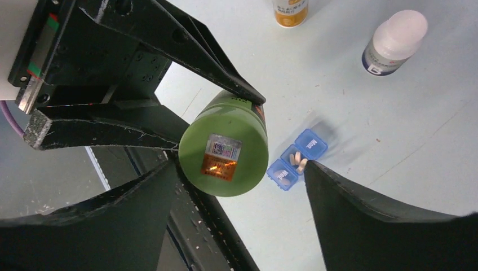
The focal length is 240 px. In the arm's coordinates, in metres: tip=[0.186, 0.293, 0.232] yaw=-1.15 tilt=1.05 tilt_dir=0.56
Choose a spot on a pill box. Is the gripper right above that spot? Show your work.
Pill box: pixel (281, 172)
Spot straight below the gripper: (240, 164)
Offset right in the image ≈ 0.010 m
Offset up in the image ≈ -0.004 m
Image right, in the arm's axes = (cos(yaw), sin(yaw)) = (cos(-1.15), sin(-1.15)) = (0.408, -0.913)
Image up, in the arm's axes = (-sin(yaw), cos(yaw)) = (0.913, 0.408)
Move = offset right × image right + offset up × image up = 0.010 × (0.408, -0.913) + (-0.004) × (0.913, 0.408) = (0.000, -0.011) m
New position = tip + move = (0.186, 0.293) + (0.000, -0.011) = (0.186, 0.282) m
Distance to move = √(0.000² + (-0.011)²) = 0.011 m
Lined up (within 0.02 m)? 0.011 < 0.02, so yes
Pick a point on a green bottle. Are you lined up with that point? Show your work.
Green bottle: pixel (223, 144)
Spot straight below the gripper: (240, 164)
Offset right in the image ≈ -0.004 m
Offset up in the image ≈ 0.009 m
Image right, in the arm's axes = (cos(yaw), sin(yaw)) = (cos(-1.15), sin(-1.15)) = (0.408, -0.913)
Image up, in the arm's axes = (-sin(yaw), cos(yaw)) = (0.913, 0.408)
Move = offset right × image right + offset up × image up = -0.004 × (0.408, -0.913) + 0.009 × (0.913, 0.408) = (0.007, 0.007) m
New position = tip + move = (0.186, 0.293) + (0.007, 0.007) = (0.193, 0.300) m
Distance to move = √(0.007² + 0.007²) = 0.010 m
Lined up (within 0.02 m)? 0.010 < 0.02, so yes
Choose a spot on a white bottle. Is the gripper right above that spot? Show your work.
White bottle: pixel (395, 42)
Spot straight below the gripper: (240, 164)
Offset right in the image ≈ 0.140 m
Offset up in the image ≈ 0.132 m
Image right, in the arm's axes = (cos(yaw), sin(yaw)) = (cos(-1.15), sin(-1.15)) = (0.408, -0.913)
Image up, in the arm's axes = (-sin(yaw), cos(yaw)) = (0.913, 0.408)
Move = offset right × image right + offset up × image up = 0.140 × (0.408, -0.913) + 0.132 × (0.913, 0.408) = (0.178, -0.074) m
New position = tip + move = (0.186, 0.293) + (0.178, -0.074) = (0.364, 0.219) m
Distance to move = √(0.178² + (-0.074)²) = 0.193 m
Lined up (within 0.02 m)? 0.193 ≥ 0.02, so no
